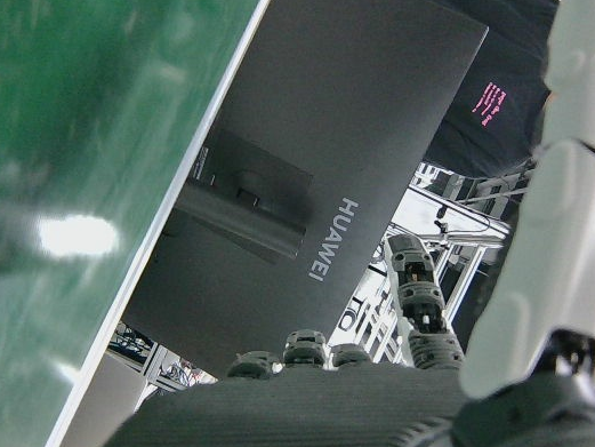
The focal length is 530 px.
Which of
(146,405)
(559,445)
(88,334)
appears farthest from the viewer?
(88,334)

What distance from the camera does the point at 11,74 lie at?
10.2 cm

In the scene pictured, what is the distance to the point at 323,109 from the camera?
0.568 metres

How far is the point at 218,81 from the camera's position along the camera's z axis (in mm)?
235

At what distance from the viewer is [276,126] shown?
1.930 ft

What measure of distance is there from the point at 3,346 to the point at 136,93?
0.084 m

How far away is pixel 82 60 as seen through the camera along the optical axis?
0.404ft

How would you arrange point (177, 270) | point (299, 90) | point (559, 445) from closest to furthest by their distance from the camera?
point (559, 445), point (299, 90), point (177, 270)

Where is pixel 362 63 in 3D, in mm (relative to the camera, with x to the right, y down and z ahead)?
(67, -164, 546)

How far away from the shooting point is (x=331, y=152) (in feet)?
1.898

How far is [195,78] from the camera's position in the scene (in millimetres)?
205

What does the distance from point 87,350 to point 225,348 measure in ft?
1.568

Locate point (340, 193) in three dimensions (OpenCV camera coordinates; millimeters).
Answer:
(48, -33, 589)

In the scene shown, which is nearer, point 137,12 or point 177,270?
point 137,12

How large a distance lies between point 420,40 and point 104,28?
45.6 cm

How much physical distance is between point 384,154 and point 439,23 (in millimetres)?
139

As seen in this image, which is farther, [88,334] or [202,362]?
[202,362]

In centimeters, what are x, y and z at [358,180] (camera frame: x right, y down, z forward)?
(6.6, -4.8, 58.0)

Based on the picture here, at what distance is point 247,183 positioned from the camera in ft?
2.025

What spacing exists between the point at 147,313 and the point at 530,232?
0.703m

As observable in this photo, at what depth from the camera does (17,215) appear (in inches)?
5.10

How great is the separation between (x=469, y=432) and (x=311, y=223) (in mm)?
538

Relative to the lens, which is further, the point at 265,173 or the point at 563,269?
the point at 265,173
